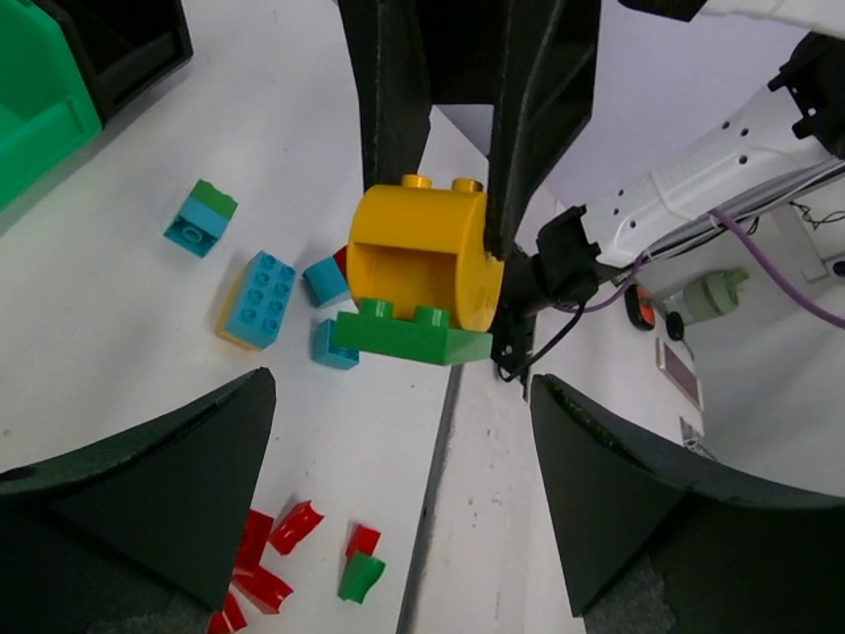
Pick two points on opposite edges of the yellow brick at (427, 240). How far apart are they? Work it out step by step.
True size ~ 3.5 cm
Opposite edges: (415, 316), (436, 189)
Size in pixels = sqrt((436 - 415)**2 + (316 - 189)**2) = 129 px
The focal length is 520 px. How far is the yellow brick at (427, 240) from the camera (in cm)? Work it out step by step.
Depth = focal length * true size / size in pixels = 520 * 3.5 / 129 = 14.1 cm
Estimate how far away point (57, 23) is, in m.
0.288
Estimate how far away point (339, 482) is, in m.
0.388
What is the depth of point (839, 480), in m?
1.258
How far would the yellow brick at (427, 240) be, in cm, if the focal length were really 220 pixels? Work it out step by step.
Depth = focal length * true size / size in pixels = 220 * 3.5 / 129 = 6.0 cm
